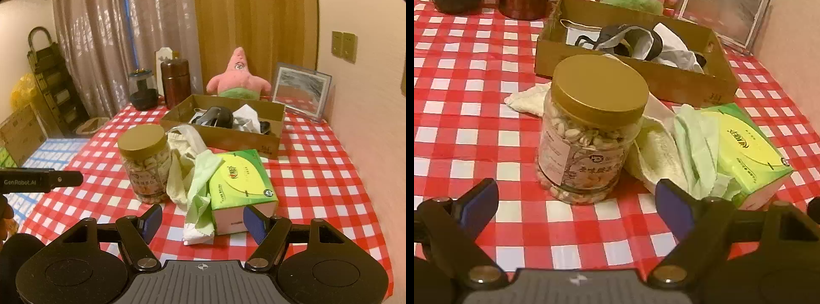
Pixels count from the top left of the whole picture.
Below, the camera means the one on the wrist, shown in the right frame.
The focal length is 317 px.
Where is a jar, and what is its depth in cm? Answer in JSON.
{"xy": [592, 131], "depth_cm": 28.0}
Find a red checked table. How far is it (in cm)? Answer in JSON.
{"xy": [425, 110], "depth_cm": 40.4}
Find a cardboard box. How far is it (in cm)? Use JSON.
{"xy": [679, 85], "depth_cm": 48.4}
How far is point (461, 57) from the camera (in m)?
0.514
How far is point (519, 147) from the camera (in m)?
0.388
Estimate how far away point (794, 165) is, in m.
0.428
